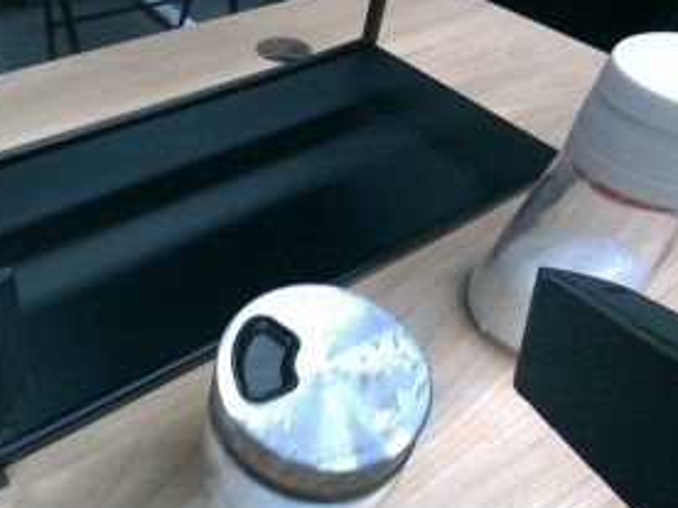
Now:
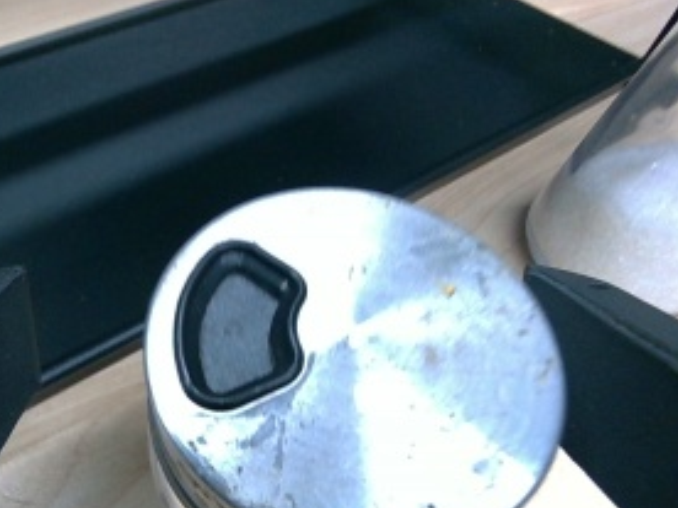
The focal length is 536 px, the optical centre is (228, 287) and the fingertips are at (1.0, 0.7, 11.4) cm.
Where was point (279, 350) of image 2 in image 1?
[285, 375]
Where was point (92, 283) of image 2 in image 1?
[138, 328]
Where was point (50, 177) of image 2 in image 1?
[101, 244]
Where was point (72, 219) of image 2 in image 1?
[121, 278]
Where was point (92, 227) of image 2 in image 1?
[137, 284]
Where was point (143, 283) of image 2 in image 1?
[178, 329]
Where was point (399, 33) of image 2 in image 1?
[375, 128]
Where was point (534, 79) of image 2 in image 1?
[480, 170]
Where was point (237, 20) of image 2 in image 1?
[245, 114]
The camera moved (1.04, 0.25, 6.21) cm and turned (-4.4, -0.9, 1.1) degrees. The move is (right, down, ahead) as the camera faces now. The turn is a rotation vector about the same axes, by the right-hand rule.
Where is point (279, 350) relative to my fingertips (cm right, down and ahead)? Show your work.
Same point in image 1: (285, 375)
Lens distortion: small
With the camera's turn undone = (285, 375) rotated by (4.4, 0.9, -1.1) degrees = (294, 332)
Disparity in y = 332 − 350 = -18 px
Pixels from centre = 332 − 287 = 45 px
Depth = (focal length × move down − pixels from centre × move ahead) ÷ disparity = (536 × 0.25 − 45 × 6.21) ÷ (-18) = (134 − 279.45) ÷ (-18) = -145.45 ÷ (-18) = 8.1 cm
Right of the camera = (x − centre x) × depth ÷ focal length = (279 − 228) × 8.1 ÷ 536 = 0.8 cm
Down from the camera = (y − centre y) × depth ÷ focal length = (350 − 287) × 8.1 ÷ 536 = 1.0 cm
From the fingertips = (right, down, depth) − fingertips = (0.8, 1.0, 8.1) − (1.0, 0.7, 11.4) = (-0.2, 0.3, -3.3) cm
Would closing now pinch that exact spot? maybe
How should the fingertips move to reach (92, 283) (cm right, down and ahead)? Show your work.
Same point in image 1: (138, 328)
Lens distortion: small
With the camera's turn undone = (138, 328) rotated by (4.4, 0.9, -1.1) degrees = (147, 288)
Disparity in x = 147 − 92 = 55 px
Pixels from centre = 147 − 228 = -81 px
Depth = (focal length × move right − pixels from centre × move ahead) ÷ disparity = (536 × 1.04 − (-81) × 6.21) ÷ 55 = (557.44 − (-503.01)) ÷ 55 = 1060.45 ÷ 55 = 19.3 cm
Right of the camera = (x − centre x) × depth ÷ focal length = (92 − 228) × 19.3 ÷ 536 = -4.9 cm
Down from the camera = (y − centre y) × depth ÷ focal length = (283 − 287) × 19.3 ÷ 536 = -0.1 cm
From the fingertips = (right, down, depth) − fingertips = (-4.9, -0.1, 19.3) − (1.0, 0.7, 11.4) = (-5.9, -0.8, 7.9) cm
Would closing now pinch that exact spot? no
